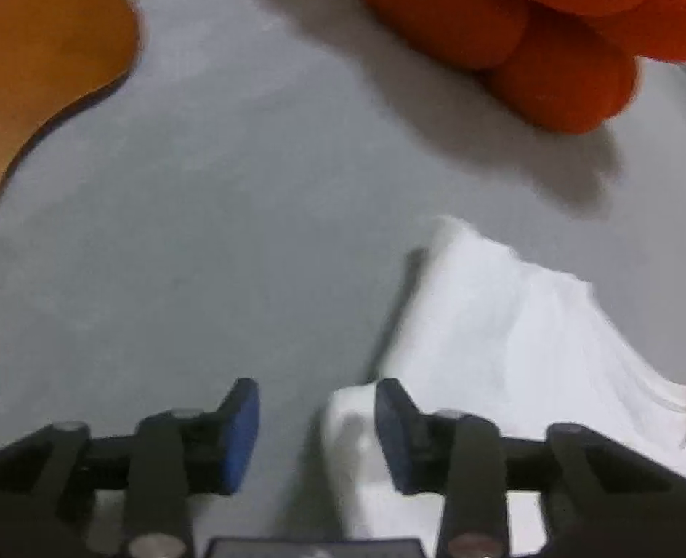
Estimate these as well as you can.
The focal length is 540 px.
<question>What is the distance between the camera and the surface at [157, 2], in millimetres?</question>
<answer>251</answer>
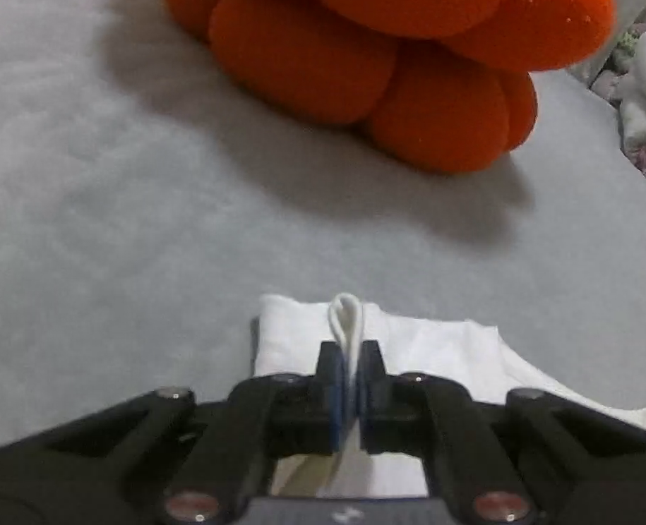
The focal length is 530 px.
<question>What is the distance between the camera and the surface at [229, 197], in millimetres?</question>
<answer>264</answer>
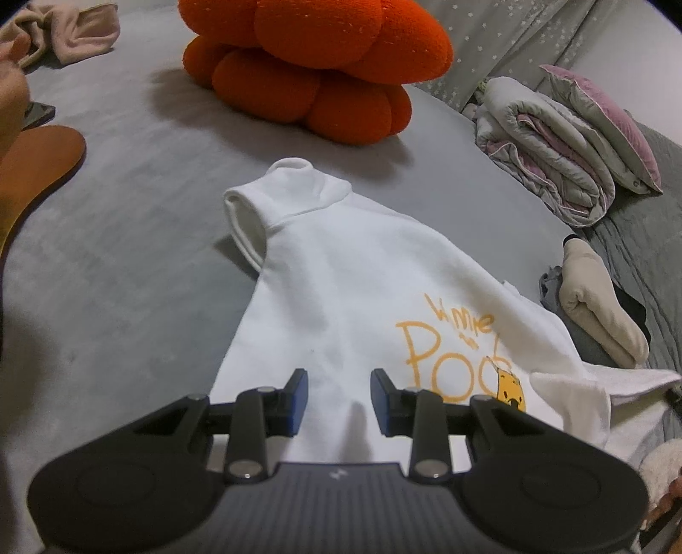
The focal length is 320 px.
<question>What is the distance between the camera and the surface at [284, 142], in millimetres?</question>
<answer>318</answer>
